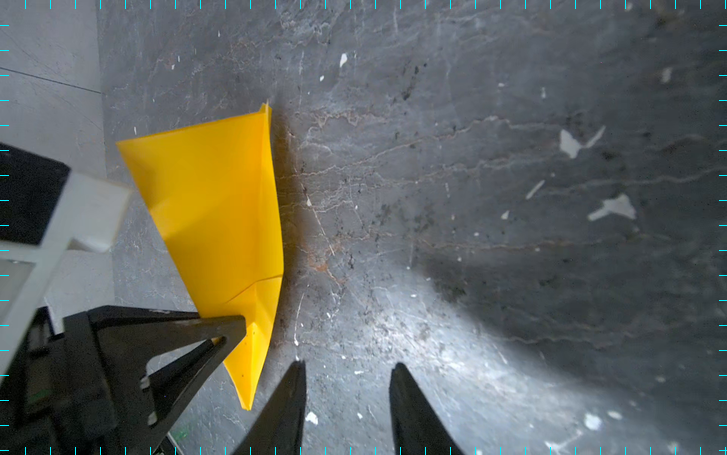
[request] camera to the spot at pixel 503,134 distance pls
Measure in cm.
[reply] 10.0 centimetres.
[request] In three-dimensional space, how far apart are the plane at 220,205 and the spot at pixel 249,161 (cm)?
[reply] 3.1 centimetres.
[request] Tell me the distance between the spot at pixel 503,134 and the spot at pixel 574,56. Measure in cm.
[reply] 2.9 centimetres.
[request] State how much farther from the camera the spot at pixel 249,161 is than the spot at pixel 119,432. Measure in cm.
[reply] 4.7 centimetres.
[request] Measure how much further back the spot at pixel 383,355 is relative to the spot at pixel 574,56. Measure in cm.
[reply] 5.4 centimetres.
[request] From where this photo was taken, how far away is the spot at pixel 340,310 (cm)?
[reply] 15.6 centimetres.
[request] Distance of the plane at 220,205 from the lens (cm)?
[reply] 15.5 centimetres.
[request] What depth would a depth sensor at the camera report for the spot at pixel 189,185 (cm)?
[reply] 14.4 centimetres.
